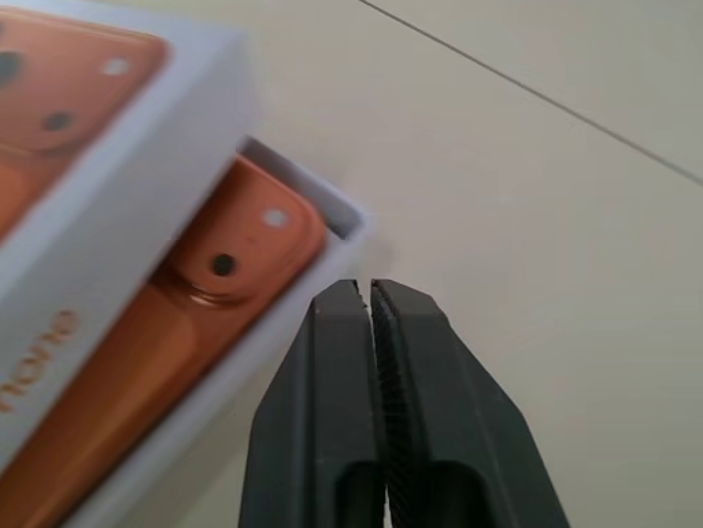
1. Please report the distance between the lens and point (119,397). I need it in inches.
4.8
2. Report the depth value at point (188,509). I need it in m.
0.124
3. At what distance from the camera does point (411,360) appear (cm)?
7.1
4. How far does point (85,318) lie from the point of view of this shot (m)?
0.116
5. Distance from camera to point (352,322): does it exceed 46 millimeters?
Yes.
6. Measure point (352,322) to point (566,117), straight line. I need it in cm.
18.8
